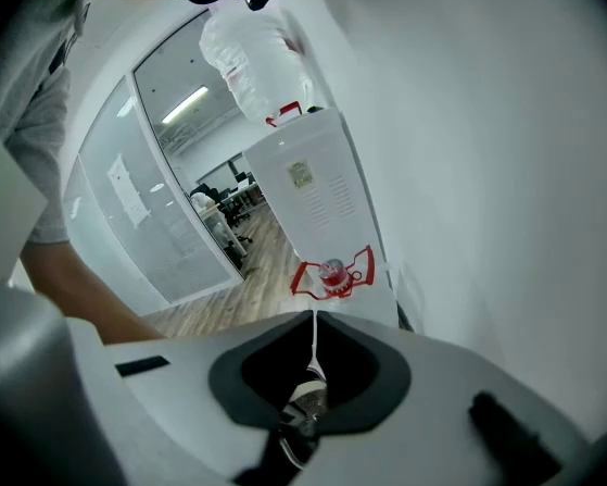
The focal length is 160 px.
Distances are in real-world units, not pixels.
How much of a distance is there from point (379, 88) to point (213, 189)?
291.0cm

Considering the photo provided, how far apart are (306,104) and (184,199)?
4.351ft

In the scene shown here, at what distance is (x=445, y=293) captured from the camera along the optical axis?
214mm

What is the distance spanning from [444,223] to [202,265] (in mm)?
1850

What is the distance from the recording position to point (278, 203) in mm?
465

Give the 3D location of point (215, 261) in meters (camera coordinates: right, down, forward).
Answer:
(-0.856, 0.185, 1.510)

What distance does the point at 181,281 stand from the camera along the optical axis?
165.7cm

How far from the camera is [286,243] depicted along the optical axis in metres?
1.922

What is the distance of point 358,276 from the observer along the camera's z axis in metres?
0.374

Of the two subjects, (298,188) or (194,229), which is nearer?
(298,188)

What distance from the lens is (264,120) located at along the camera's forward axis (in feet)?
1.311

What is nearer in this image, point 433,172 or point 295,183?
point 433,172

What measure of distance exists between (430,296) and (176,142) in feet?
16.940

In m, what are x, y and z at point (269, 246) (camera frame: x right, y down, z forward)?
(-0.427, 0.043, 2.068)

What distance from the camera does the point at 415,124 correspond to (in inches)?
5.35

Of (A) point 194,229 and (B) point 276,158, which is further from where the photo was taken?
(A) point 194,229

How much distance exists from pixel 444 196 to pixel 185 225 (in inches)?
67.56

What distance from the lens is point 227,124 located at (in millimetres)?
2983

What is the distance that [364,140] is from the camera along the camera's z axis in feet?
0.999

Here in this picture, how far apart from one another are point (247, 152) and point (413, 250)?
0.471m

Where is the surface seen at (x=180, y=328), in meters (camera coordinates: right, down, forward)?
(-1.248, 0.876, 1.376)

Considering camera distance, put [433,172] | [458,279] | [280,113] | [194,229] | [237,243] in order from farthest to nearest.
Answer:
1. [237,243]
2. [194,229]
3. [280,113]
4. [458,279]
5. [433,172]

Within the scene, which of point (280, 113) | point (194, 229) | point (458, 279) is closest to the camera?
point (458, 279)
